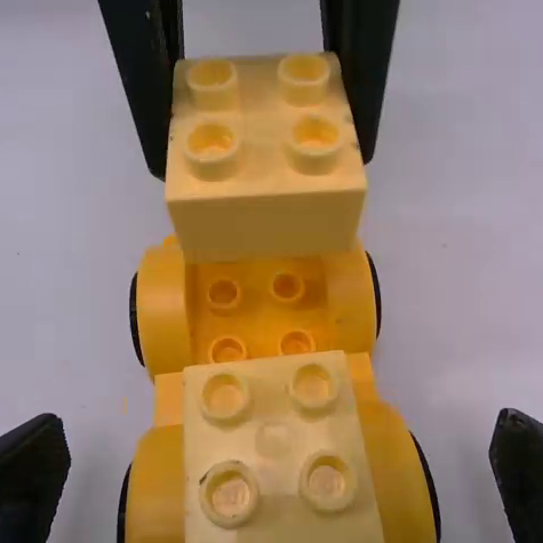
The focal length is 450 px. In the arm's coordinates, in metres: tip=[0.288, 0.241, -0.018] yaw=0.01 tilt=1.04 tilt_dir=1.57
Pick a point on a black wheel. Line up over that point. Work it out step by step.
Black wheel: pixel (424, 463)
Going straight down, the gripper lands at: (277, 438)
Error right in the picture ≈ 0.030 m
Error up in the picture ≈ -0.005 m
Picture right, in the arm's axes = (cos(yaw), sin(yaw)) = (cos(0.01), sin(0.01)) = (1.000, 0.010)
Picture up, in the arm's axes = (-sin(yaw), cos(yaw)) = (-0.010, 1.000)
Move = error right × picture right + error up × picture up = 0.030 × (1.000, 0.010) + (-0.005) × (-0.010, 1.000) = (0.030, -0.005) m
New position = tip + move = (0.288, 0.241) + (0.030, -0.005) = (0.318, 0.236) m
Length of the move = √(0.030² + (-0.005)²) = 0.030 m
Lined up to begin with (within 0.02 m)? 0.030 ≥ 0.02, so no
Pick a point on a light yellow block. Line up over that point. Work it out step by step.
Light yellow block: pixel (266, 182)
Going straight down, the gripper lands at: (277, 438)
Error right in the picture ≈ -0.002 m
Error up in the picture ≈ 0.027 m
Picture right, in the arm's axes = (cos(yaw), sin(yaw)) = (cos(0.01), sin(0.01)) = (1.000, 0.010)
Picture up, in the arm's axes = (-sin(yaw), cos(yaw)) = (-0.010, 1.000)
Move = error right × picture right + error up × picture up = -0.002 × (1.000, 0.010) + 0.027 × (-0.010, 1.000) = (-0.002, 0.027) m
New position = tip + move = (0.288, 0.241) + (-0.002, 0.027) = (0.286, 0.268) m
Length of the move = √((-0.002)² + 0.027²) = 0.027 m
Lined up to begin with (within 0.02 m)? 0.027 ≥ 0.02, so no
